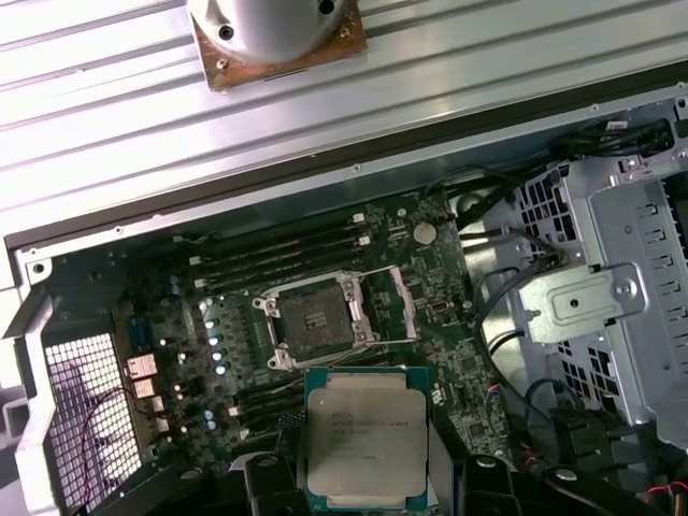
Need depth of the cpu socket at pixel (316, 324) from the camera.
[A] 81.9 cm
[B] 38.1 cm
Answer: [B]
Estimate depth: the spot at (434, 203).
[A] 72.4 cm
[B] 38.6 cm
[C] 20.5 cm
Answer: [B]
Quick one: depth of the spot at (313, 19)?
[A] 37.9 cm
[B] 64.9 cm
Answer: [A]
From the camera, how far is the spot at (255, 101)?
[A] 208.7 cm
[B] 121.7 cm
[C] 70.9 cm
[D] 41.4 cm
Answer: [D]
